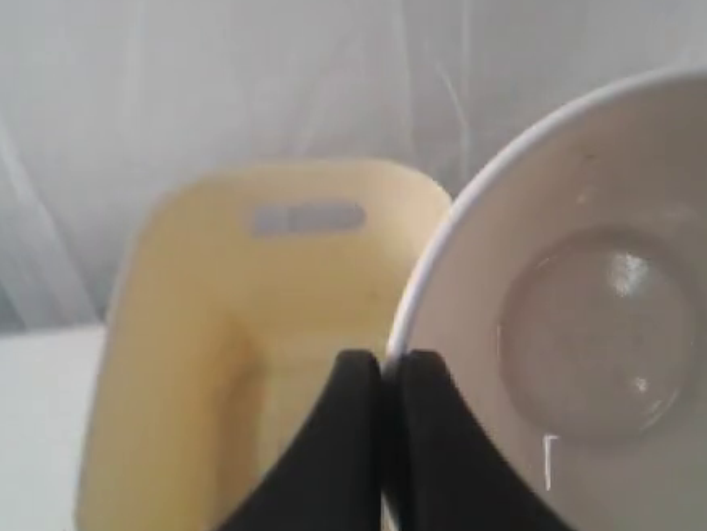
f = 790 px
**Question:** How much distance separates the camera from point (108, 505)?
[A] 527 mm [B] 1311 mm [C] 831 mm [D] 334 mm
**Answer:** [D]

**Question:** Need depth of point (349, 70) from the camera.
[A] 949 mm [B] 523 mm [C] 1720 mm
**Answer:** [B]

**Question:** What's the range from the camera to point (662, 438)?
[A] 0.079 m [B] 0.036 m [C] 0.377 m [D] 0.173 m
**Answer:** [D]

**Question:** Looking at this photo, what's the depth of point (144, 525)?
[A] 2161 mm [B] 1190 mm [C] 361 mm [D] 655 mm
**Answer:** [C]

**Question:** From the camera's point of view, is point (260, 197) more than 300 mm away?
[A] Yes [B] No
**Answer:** [A]

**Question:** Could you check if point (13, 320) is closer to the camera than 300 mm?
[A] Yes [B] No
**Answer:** [B]

